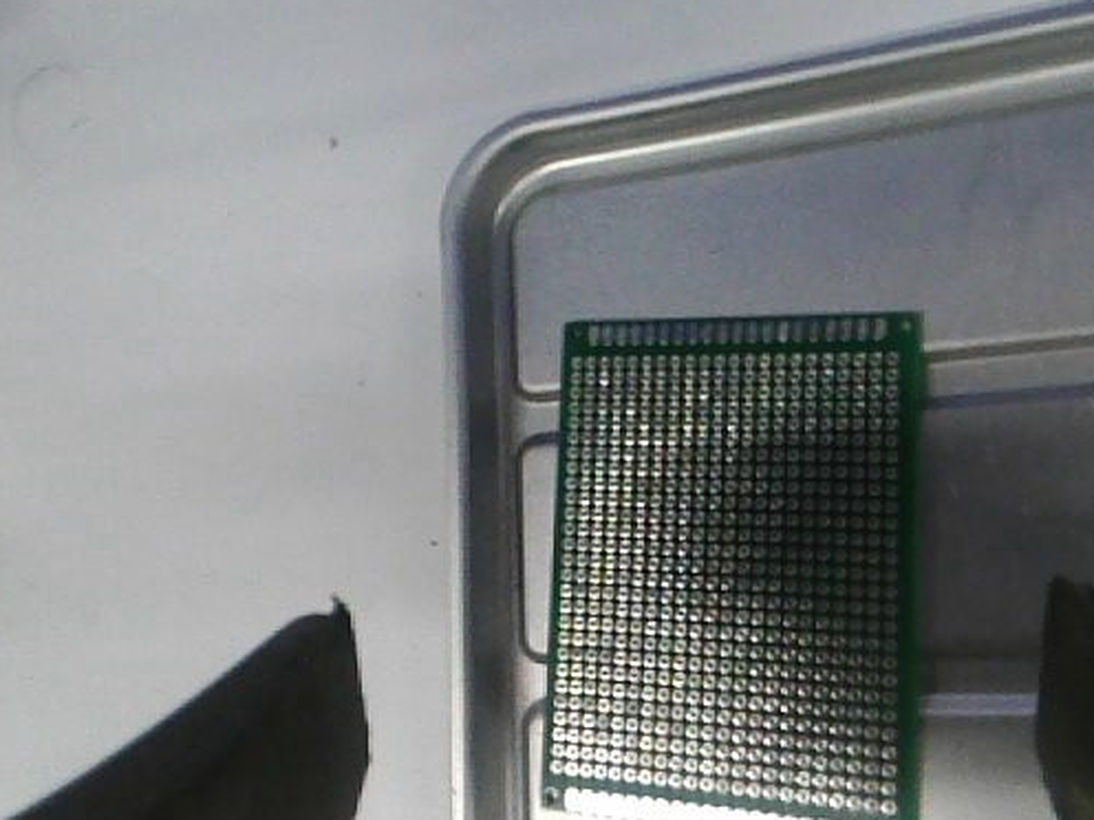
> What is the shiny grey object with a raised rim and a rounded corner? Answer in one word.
Tray
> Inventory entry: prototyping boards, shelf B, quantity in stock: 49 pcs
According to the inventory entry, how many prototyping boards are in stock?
There are 49 pcs in stock.
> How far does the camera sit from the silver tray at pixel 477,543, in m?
The camera is 0.187 m from the silver tray at pixel 477,543.
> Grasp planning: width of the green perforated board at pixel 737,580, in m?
I'd put it at 0.060 m.
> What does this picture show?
A green perforated circuit board rests in a silver metal tray on a white surface, with two dark gripper fingers at the edges of the view.
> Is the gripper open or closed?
The gripper is open.
